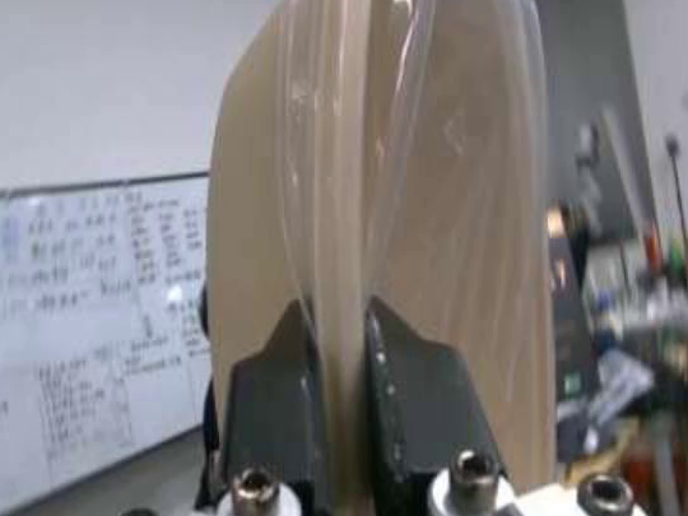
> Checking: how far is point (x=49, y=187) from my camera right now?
251 cm
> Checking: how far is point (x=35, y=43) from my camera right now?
258 cm
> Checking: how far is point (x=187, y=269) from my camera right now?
293 cm
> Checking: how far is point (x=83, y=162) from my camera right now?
266 cm
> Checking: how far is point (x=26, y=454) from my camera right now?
225 cm
